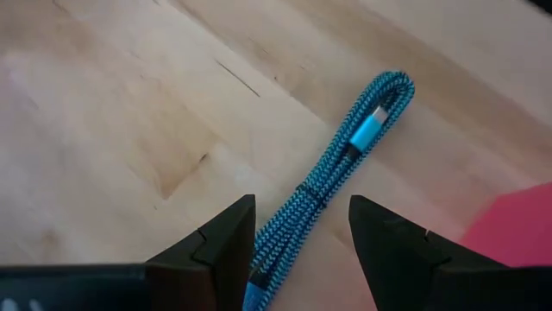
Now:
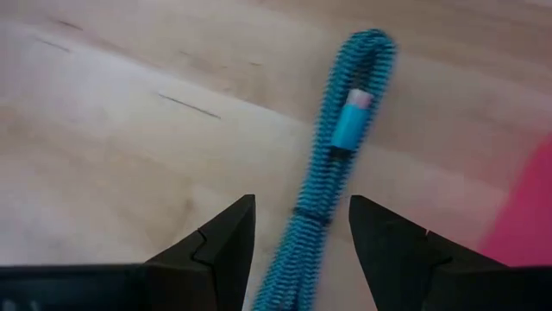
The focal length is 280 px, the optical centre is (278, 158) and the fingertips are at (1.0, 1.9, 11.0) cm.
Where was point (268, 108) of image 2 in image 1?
[304, 104]
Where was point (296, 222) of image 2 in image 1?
[298, 196]
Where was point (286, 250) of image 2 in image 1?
[282, 218]
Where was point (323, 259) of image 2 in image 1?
[309, 238]
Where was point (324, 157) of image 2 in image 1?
[339, 150]
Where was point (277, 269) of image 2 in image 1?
[268, 232]
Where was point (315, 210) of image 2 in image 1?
[317, 190]
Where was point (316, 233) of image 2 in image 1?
[311, 211]
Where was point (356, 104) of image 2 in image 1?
[377, 118]
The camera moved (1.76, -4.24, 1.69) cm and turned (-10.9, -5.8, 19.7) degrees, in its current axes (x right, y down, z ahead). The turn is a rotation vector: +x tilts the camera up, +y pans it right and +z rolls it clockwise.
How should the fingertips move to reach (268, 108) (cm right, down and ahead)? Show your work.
In image 1: (304, 104)
Lens distortion: small
Without the rotation = (304, 104) rotated by (10.9, 5.8, -19.7) degrees = (304, 35)
Parallax in y = 35 - 108 = -73 px
Pixels from centre = 35 - 158 = -123 px
Depth = (focal length × move down - pixels from centre × move ahead) / parallax = (280 × (-4.24) - (-123) × 1.69) / (-73) = (-1187.2 - (-207.87)) / (-73) = -979.33 / (-73) = 13.4 cm
Right of the camera = (x - centre x) × depth / focal length = (268 - 278) × 13.4 / 280 = -0.5 cm
Down from the camera = (y - centre y) × depth / focal length = (108 - 158) × 13.4 / 280 = -2.4 cm
Offset = (right, down, depth) - fingertips = (-0.5, -2.4, 13.4) - (1.0, 1.9, 11.0) = (-1.5, -4.3, 2.4) cm
Between the fingers? no
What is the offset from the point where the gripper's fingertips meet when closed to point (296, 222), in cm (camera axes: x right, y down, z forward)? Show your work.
In image 1: (298, 196)
Lens distortion: small
Without the rotation = (298, 196) rotated by (10.9, 5.8, -19.7) degrees = (329, 130)
Parallax in y = 130 - 222 = -92 px
Pixels from centre = 130 - 158 = -28 px
Depth = (focal length × move down - pixels from centre × move ahead) / parallax = (280 × (-4.24) - (-28) × 1.69) / (-92) = (-1187.2 - (-47.32)) / (-92) = -1139.88 / (-92) = 12.4 cm
Right of the camera = (x - centre x) × depth / focal length = (296 - 278) × 12.4 / 280 = 0.8 cm
Down from the camera = (y - centre y) × depth / focal length = (222 - 158) × 12.4 / 280 = 2.8 cm
Offset = (right, down, depth) - fingertips = (0.8, 2.8, 12.4) - (1.0, 1.9, 11.0) = (-0.2, 0.9, 1.4) cm
Between the fingers? maybe
